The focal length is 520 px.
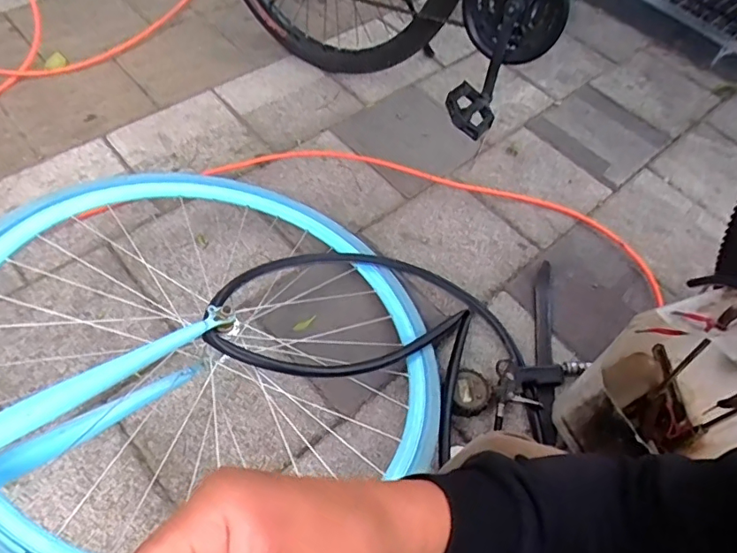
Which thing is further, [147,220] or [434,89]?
[434,89]

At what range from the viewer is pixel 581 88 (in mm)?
955

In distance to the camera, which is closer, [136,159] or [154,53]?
[136,159]

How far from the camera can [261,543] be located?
218 mm

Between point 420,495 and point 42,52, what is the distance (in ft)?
4.214

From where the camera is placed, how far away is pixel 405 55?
1.090 metres

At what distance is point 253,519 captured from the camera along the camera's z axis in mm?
221

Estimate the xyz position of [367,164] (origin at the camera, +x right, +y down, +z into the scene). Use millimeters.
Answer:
(-3, -221, 1031)

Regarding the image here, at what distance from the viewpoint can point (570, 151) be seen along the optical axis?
1.113 m

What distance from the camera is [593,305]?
925 millimetres

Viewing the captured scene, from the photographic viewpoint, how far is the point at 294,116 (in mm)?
1113

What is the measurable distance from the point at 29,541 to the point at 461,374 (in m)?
0.566

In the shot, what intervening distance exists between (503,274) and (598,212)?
26.5cm

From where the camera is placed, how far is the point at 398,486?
0.915 ft

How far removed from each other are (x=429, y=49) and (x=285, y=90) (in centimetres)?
34.6

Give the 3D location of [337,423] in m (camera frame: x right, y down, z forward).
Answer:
(-0.046, 0.218, 0.771)

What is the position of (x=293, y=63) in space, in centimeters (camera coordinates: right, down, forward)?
(-17.2, -49.2, 120.2)

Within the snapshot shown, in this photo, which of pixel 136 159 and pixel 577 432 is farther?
pixel 136 159

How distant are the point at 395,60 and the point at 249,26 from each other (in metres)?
0.398

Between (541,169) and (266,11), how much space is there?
0.703m

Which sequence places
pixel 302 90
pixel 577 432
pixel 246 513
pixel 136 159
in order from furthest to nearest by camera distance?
pixel 302 90 → pixel 136 159 → pixel 577 432 → pixel 246 513

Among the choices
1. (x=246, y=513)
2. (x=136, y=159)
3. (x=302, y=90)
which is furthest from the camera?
(x=302, y=90)

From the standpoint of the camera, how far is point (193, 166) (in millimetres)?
1026
